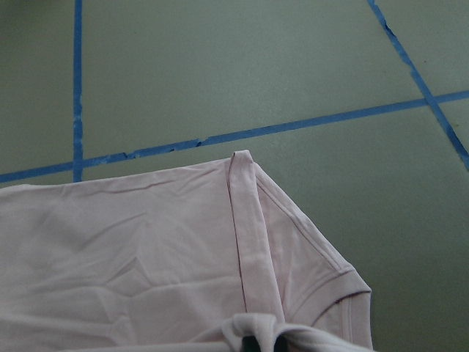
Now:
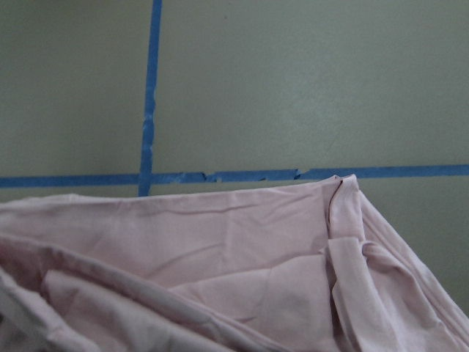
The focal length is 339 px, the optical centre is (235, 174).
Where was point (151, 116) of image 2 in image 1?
[79, 116]
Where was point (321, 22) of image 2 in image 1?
[211, 28]
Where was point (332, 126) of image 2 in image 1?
[223, 104]
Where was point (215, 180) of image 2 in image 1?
[134, 157]
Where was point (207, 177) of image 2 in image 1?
[127, 155]
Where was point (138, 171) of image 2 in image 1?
[72, 160]
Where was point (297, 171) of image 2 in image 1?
[198, 140]
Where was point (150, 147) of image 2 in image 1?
[80, 140]
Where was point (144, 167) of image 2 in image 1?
[77, 156]
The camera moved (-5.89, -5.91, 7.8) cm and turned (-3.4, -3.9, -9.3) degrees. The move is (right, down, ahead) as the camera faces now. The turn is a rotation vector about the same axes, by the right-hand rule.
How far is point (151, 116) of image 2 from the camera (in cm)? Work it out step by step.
Same point in image 1: (79, 116)
Lens distortion: small
Corrected for the turn = (79, 116) rotated by (3.4, 3.9, 9.3) degrees = (117, 75)
Parallax in y = 75 - 116 = -41 px
Pixels from centre = 75 - 174 = -99 px
Depth = (focal length * move down - pixels from centre * move ahead) / parallax = (339 * (-5.91) - (-99) * 7.8) / (-41) = (-2003.49 - (-772.2)) / (-41) = -1231.29 / (-41) = 30.0 cm
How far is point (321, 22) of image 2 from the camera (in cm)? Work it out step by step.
Same point in image 1: (211, 28)
Lens distortion: small
Corrected for the turn = (211, 28) rotated by (3.4, 3.9, 9.3) degrees = (260, 3)
Parallax in x = 260 - 321 = -61 px
Pixels from centre = 260 - 235 = 25 px
Depth = (focal length * move right - pixels from centre * move ahead) / parallax = (339 * (-5.89) - 25 * 7.8) / (-61) = (-1996.71 - 195) / (-61) = -2191.71 / (-61) = 35.9 cm
